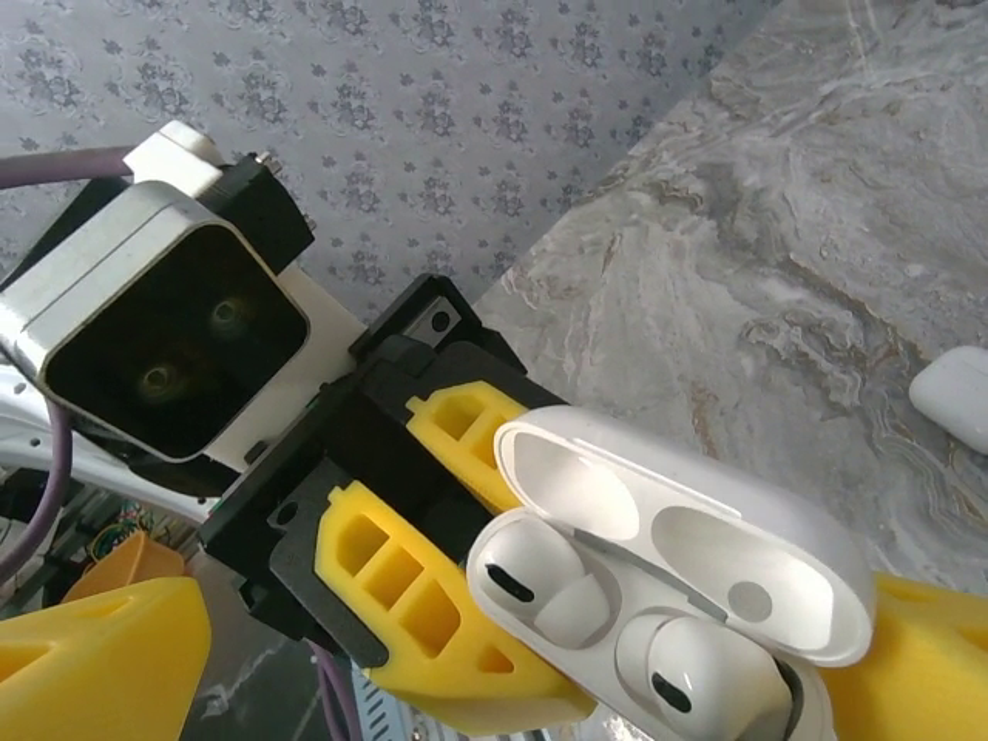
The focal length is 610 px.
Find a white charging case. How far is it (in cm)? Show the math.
Pixel: (681, 533)
Endpoints: (494, 520), (847, 665)
Apparent size = sqrt((847 - 494)^2 + (665 - 520)^2) = 382 px
Real size ≈ 5.2 cm
Distance from the camera = focal length * real size / apparent size = 610 * 5.2 / 382 = 8.3 cm
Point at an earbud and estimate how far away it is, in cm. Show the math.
Pixel: (715, 686)
Endpoints: (622, 678), (781, 678)
Apparent size = 781 - 622 = 159 px
Real size ≈ 2.1 cm
Distance from the camera = focal length * real size / apparent size = 610 * 2.1 / 159 = 8.1 cm
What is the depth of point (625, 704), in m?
0.085
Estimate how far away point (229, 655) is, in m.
0.619
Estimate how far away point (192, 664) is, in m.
0.091
